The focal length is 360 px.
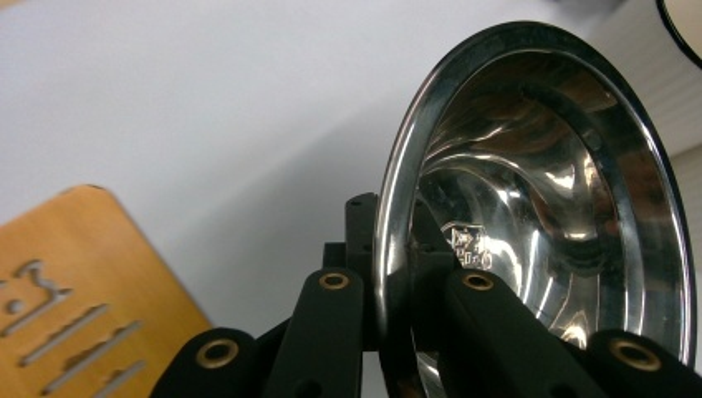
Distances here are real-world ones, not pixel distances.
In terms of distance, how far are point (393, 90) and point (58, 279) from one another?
207 mm

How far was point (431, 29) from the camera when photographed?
0.864 feet

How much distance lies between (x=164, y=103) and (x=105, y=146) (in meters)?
0.038

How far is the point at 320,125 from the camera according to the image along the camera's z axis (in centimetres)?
21.7

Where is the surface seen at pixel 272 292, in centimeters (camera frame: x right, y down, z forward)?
(-3.9, 4.6, 17.9)

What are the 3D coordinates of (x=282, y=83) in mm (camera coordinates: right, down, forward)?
(-42, -71, 221)

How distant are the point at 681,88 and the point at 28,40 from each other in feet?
1.101

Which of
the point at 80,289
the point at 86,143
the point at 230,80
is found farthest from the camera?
the point at 230,80

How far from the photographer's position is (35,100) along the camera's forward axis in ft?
0.616

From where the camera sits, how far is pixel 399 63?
24.6 cm

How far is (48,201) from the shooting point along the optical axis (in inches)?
6.71

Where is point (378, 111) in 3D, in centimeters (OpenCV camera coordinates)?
(1.7, -5.6, 22.9)

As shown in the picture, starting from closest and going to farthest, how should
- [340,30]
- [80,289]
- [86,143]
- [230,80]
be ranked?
[80,289] → [86,143] → [230,80] → [340,30]

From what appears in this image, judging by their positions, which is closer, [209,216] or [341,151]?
[209,216]

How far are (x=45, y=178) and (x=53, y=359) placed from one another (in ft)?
0.281

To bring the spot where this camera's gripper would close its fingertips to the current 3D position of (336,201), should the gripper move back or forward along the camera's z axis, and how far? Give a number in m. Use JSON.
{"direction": "forward", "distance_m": 0.089}

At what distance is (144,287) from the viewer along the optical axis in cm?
16.5

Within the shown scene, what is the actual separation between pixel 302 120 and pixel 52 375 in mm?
167

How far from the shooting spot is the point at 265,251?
185 mm

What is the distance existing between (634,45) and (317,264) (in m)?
0.190

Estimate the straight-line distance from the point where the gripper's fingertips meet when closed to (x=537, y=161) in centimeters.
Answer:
6.0

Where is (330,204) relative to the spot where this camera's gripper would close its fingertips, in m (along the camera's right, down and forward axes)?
(-0.021, -0.004, 0.088)

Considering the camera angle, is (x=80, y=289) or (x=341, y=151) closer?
(x=80, y=289)

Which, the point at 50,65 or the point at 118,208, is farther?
the point at 50,65

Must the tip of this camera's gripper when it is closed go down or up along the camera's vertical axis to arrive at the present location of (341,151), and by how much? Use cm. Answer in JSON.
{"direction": "up", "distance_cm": 3.6}

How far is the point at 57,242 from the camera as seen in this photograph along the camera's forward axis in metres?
0.164

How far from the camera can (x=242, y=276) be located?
0.588ft
